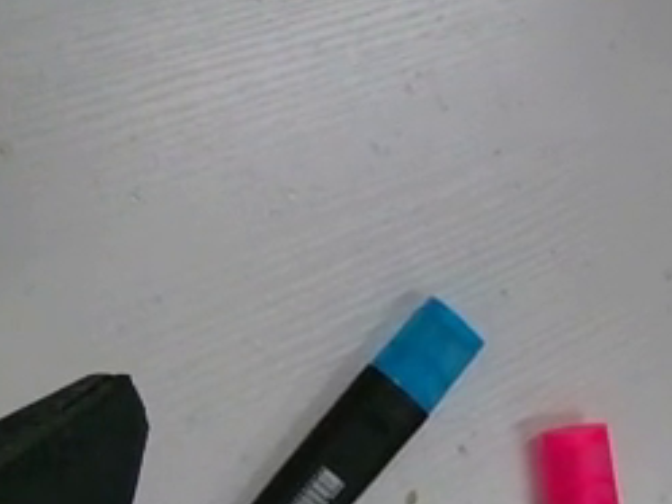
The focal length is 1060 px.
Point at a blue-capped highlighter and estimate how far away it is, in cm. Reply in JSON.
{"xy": [400, 386], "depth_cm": 34.9}
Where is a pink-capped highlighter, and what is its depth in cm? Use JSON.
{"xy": [576, 462], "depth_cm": 37.2}
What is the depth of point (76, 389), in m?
0.134
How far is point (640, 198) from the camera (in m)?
0.404
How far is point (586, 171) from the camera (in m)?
0.396
